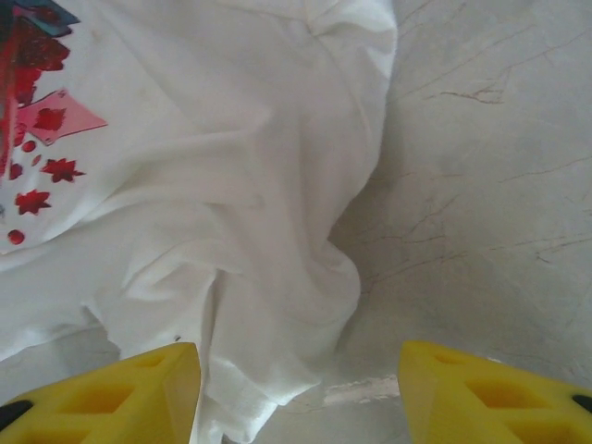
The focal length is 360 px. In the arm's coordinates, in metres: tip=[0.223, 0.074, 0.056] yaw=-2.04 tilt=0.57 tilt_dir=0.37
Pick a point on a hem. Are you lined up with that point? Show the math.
Hem: at (270, 400)
Where the gripper would land: (350, 308)
Offset right in the picture ≈ -0.031 m
Offset up in the picture ≈ -0.039 m
Picture right, in the arm's axes = (cos(yaw), sin(yaw)) = (cos(-2.04), sin(-2.04)) = (-0.452, -0.892)
Picture up, in the arm's axes = (-sin(yaw), cos(yaw)) = (0.892, -0.452)
Move = offset right × picture right + offset up × picture up = -0.031 × (-0.452, -0.892) + (-0.039) × (0.892, -0.452) = (-0.021, 0.045) m
New position = tip + move = (0.223, 0.074) + (-0.021, 0.045) = (0.202, 0.119) m
Distance to move = √((-0.021)² + 0.045²) = 0.050 m
Lined up (within 0.02 m)? 0.050 ≥ 0.02, so no
